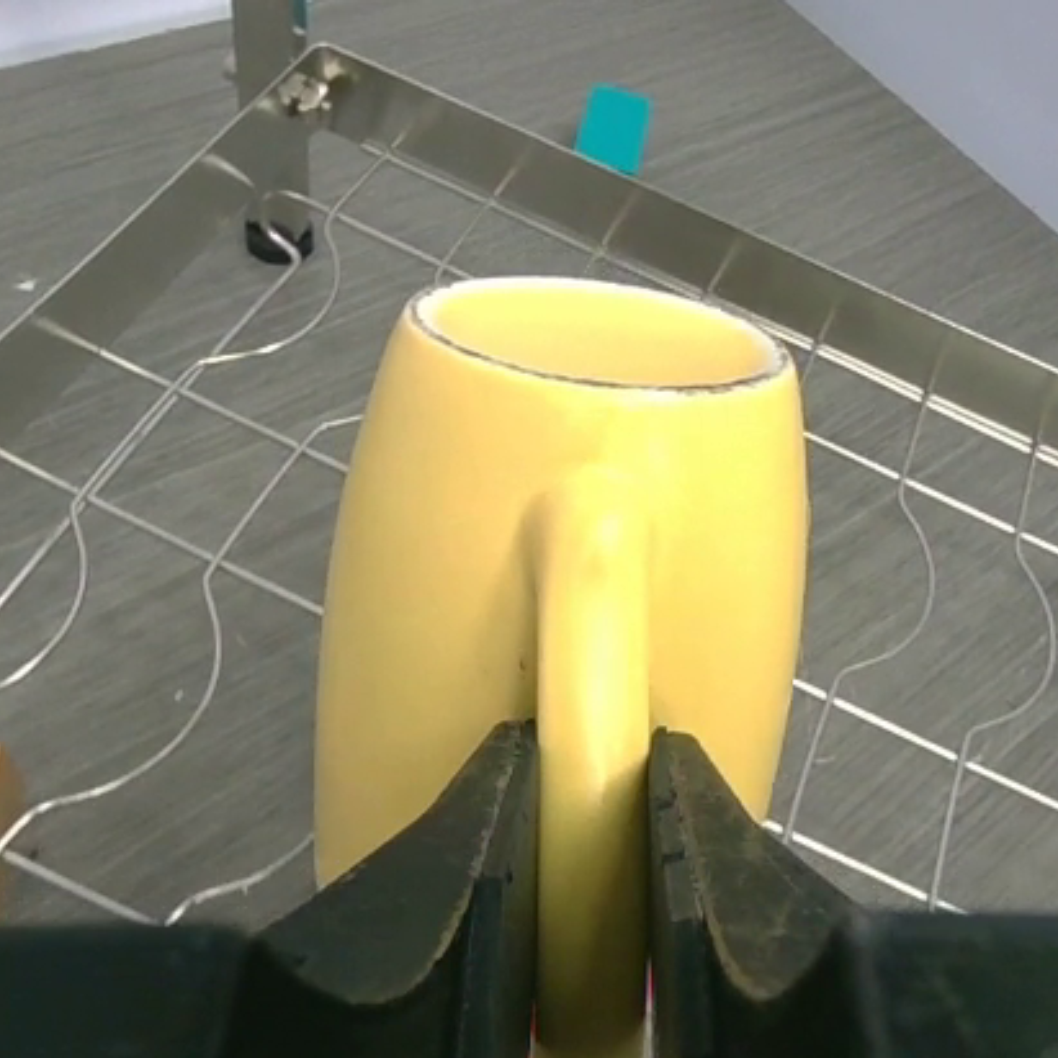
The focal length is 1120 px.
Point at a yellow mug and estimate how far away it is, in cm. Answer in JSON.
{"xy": [572, 521], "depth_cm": 13.6}
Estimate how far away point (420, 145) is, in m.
0.352
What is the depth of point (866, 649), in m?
0.357
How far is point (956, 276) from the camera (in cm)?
47.0
